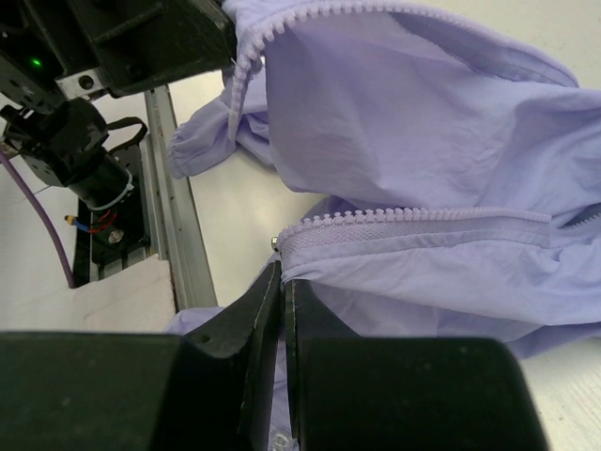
does the camera sit more than 20 centimetres from the spot at pixel <212, 242>
Answer:
yep
Check whether the distance from the camera to the spot at pixel <372, 114> is below 40 centimetres.
Answer:
yep
Can you tell how far the spot at pixel <148, 236> is from the camera?
Answer:
41.6 centimetres
